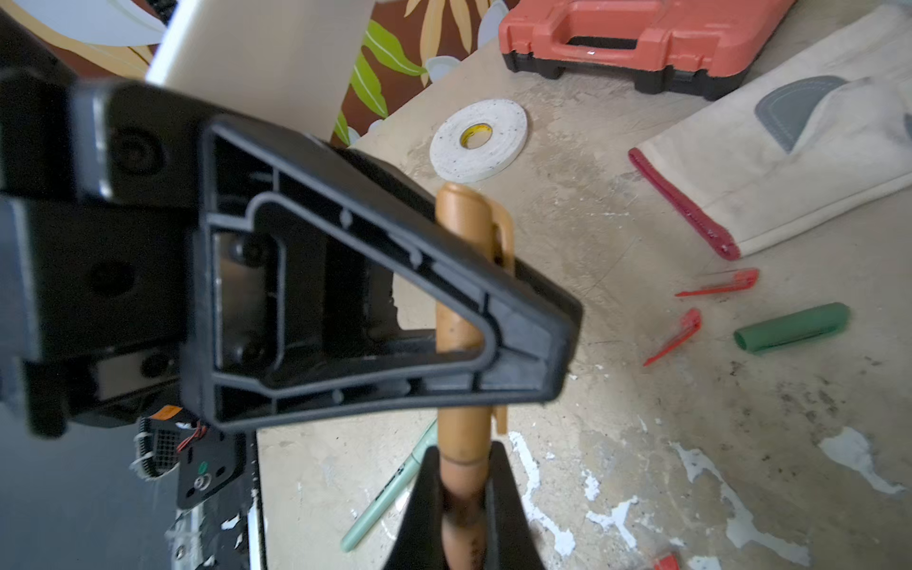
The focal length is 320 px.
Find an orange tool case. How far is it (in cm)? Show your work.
Position in the image: (641, 33)
Edge pixels: (500, 50), (762, 50)
Size in the image = 762 - 500 = 262 px
Physical size ≈ 25.8 cm
Distance from the camera = focal length × physical size / size in the image = 320 × 25.8 / 262 = 31.5 cm
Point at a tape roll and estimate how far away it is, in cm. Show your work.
Position in the image: (503, 133)
Edge pixels: (432, 165), (527, 117)
Size in the image = √((527 - 432)² + (165 - 117)²) = 106 px
Physical size ≈ 12.2 cm
Distance from the camera = focal length × physical size / size in the image = 320 × 12.2 / 106 = 36.8 cm
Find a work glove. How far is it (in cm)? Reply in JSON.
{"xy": [813, 163], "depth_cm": 23.1}
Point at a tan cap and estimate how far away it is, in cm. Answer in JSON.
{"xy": [463, 216], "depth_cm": 6.3}
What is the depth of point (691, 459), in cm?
19.4
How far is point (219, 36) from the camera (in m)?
0.076
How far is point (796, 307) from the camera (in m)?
0.209
